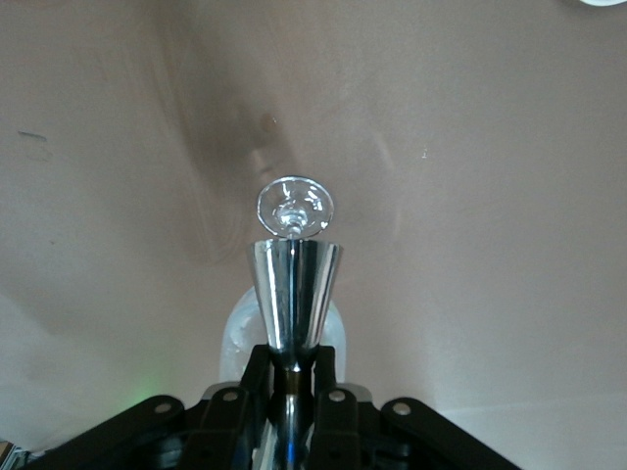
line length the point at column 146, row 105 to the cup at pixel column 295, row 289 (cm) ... 22.0
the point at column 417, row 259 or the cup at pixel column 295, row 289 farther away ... point at column 417, row 259
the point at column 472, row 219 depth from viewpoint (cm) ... 35.3
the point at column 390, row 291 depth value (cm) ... 42.1
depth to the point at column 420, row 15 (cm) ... 24.2
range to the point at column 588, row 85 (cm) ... 27.1
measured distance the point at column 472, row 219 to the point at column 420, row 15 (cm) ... 18.5
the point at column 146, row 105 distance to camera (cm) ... 28.1
